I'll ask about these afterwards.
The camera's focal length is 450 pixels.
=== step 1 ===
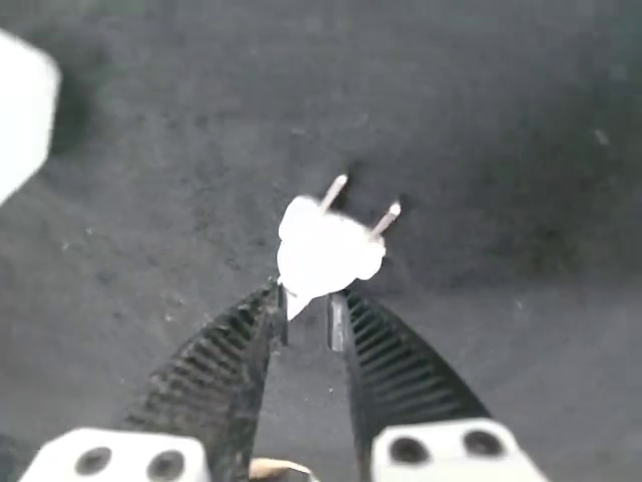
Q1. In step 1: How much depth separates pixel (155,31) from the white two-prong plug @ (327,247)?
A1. 0.023m

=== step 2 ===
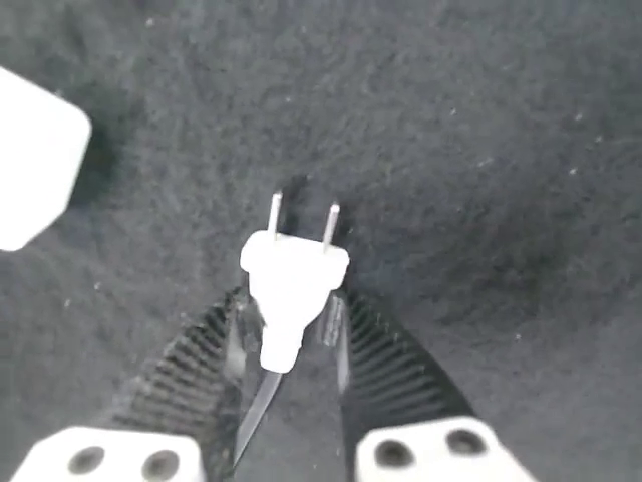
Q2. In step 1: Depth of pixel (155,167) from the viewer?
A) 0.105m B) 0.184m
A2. A)

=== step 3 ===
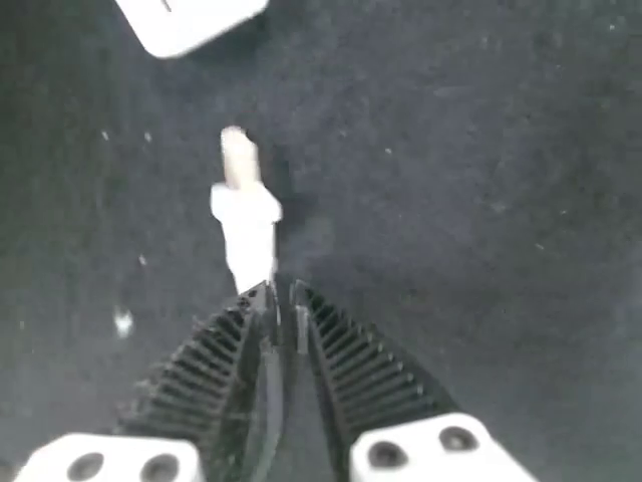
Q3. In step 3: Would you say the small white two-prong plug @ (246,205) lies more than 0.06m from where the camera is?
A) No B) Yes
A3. B)

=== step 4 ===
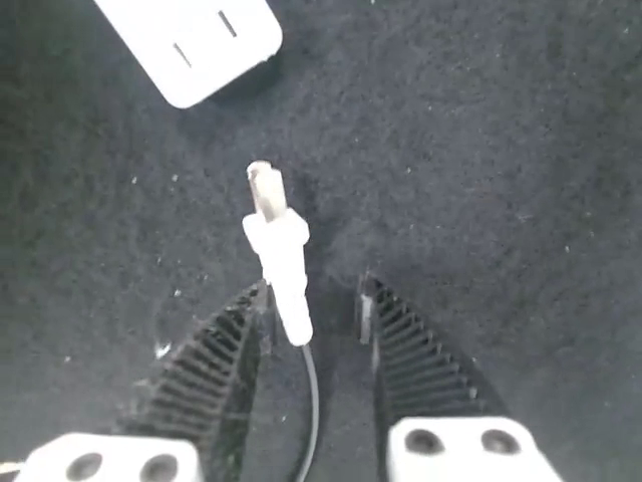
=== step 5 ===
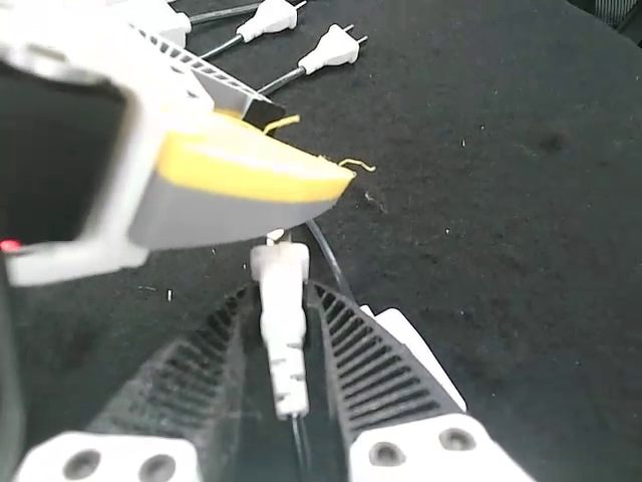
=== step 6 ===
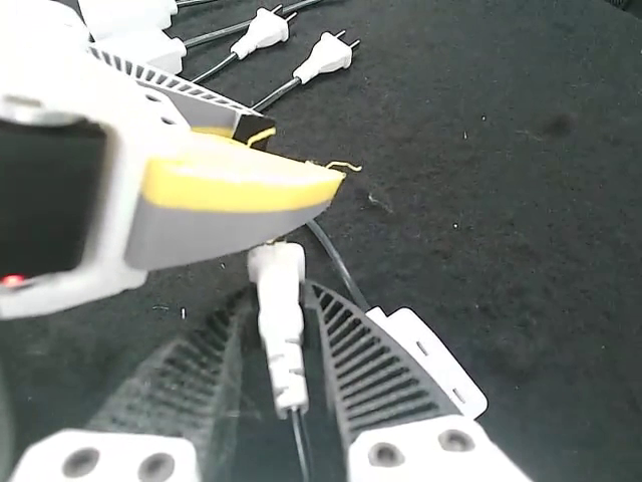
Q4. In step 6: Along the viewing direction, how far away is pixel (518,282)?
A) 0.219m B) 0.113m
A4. A)

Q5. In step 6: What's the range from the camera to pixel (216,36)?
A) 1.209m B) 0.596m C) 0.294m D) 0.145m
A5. C)

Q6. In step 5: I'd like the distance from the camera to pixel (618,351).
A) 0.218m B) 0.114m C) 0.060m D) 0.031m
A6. A)

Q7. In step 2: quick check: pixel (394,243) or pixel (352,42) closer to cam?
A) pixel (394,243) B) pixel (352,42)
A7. B)

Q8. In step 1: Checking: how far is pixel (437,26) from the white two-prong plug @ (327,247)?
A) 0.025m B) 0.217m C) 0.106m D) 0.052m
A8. D)

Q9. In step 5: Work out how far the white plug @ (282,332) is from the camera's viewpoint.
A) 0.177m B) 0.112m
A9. B)

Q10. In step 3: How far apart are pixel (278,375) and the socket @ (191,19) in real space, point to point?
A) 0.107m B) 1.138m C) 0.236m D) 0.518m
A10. A)

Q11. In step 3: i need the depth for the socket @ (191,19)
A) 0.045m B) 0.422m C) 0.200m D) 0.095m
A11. D)

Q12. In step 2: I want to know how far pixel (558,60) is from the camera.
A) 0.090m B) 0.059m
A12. A)

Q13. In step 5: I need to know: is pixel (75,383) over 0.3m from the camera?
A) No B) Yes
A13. A)

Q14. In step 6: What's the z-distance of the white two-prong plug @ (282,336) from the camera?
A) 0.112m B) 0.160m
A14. A)

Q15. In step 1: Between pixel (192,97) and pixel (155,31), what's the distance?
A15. 0.013m

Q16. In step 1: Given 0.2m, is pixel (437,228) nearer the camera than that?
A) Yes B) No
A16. A)

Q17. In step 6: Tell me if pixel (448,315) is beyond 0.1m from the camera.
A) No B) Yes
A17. B)

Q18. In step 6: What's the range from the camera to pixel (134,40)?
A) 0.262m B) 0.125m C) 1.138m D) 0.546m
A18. A)

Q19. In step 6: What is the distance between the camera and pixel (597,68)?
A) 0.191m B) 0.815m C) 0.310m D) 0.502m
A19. C)

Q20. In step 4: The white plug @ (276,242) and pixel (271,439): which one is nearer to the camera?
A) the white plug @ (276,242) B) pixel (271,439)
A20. A)

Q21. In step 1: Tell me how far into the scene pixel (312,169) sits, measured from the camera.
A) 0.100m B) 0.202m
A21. A)

